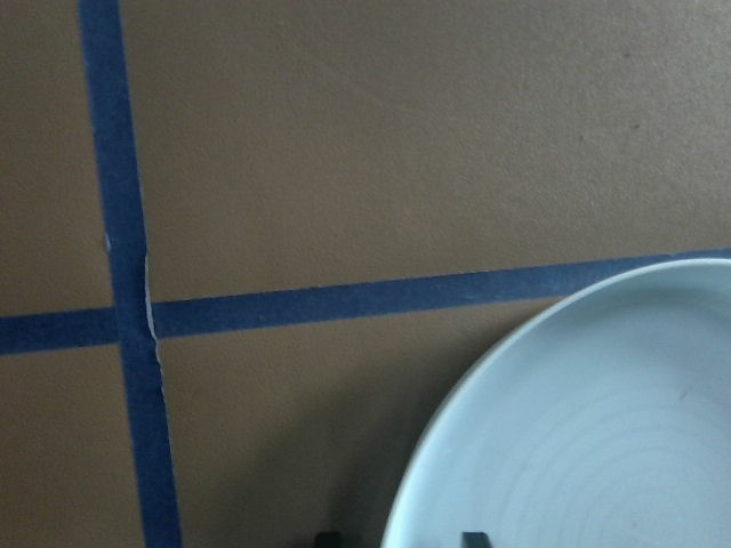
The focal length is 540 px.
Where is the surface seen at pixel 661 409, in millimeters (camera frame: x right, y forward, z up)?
(94, 171, -40)

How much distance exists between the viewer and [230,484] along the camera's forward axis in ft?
0.507

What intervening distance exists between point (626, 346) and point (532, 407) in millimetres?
35

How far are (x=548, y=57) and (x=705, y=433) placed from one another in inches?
5.09

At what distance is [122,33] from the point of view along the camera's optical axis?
13.9cm

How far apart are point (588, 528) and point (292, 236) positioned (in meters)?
0.130

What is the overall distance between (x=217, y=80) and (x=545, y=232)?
0.342ft

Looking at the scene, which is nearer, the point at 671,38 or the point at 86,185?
the point at 86,185

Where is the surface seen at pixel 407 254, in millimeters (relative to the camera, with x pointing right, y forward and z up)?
(12, 157, 9)

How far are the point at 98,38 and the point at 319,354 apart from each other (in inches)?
4.01

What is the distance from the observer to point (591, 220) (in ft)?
0.546

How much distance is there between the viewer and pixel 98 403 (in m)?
0.146

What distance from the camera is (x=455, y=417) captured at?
0.156 m

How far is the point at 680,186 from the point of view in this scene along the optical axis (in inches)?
6.71

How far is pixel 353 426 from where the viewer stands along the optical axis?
15.9 centimetres

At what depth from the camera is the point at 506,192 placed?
16.1 centimetres

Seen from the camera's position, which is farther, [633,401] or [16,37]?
[633,401]

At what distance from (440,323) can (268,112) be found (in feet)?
0.255

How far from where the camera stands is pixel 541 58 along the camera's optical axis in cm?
15.9

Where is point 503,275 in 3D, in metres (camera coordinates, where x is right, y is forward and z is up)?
(0.042, 0.163, 0.003)

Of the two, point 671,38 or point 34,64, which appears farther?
point 671,38
